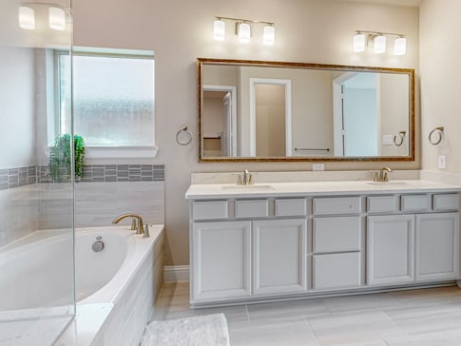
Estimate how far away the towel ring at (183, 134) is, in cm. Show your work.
Endpoints: (185, 125), (185, 146)
Real span ≈ 18.8 cm
Span in pixels = 146 − 125 = 21 px
Focal length ≈ 260 px
Depth = focal length × real span ÷ span in pixels = 260 × 18.8 ÷ 21 = 232.8 cm
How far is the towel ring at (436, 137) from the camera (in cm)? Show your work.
Endpoints: (436, 127), (436, 145)
Real span ≈ 17.2 cm
Span in pixels = 145 − 127 = 18 px
Depth = focal length × real span ÷ span in pixels = 260 × 17.2 ÷ 18 = 248.4 cm
